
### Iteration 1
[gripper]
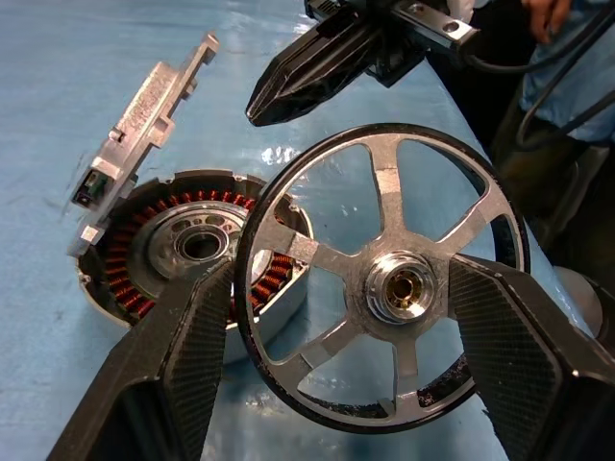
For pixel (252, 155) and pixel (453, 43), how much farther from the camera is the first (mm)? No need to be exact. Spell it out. One hundred fourteen millimetres
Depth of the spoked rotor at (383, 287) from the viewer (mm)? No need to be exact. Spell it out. Ninety-six millimetres
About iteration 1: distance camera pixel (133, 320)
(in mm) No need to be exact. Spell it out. One hundred thirty-one millimetres

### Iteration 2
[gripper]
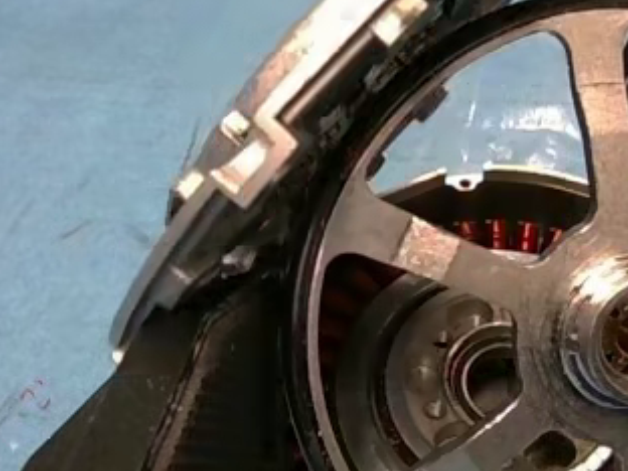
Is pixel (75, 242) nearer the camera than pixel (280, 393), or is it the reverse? Pixel (280, 393)
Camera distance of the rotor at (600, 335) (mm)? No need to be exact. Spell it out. Ninety millimetres
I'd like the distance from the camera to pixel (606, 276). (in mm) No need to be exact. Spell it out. Ninety millimetres
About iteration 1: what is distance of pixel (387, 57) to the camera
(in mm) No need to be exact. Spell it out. One hundred seventy-eight millimetres
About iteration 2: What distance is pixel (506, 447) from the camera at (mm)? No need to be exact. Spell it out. Ninety-seven millimetres
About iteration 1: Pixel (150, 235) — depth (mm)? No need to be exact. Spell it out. One hundred sixty-three millimetres
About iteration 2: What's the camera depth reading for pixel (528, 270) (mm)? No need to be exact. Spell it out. Ninety-one millimetres
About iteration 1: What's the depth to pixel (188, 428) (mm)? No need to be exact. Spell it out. Sixty-nine millimetres
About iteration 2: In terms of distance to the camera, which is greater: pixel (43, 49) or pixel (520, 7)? Pixel (43, 49)
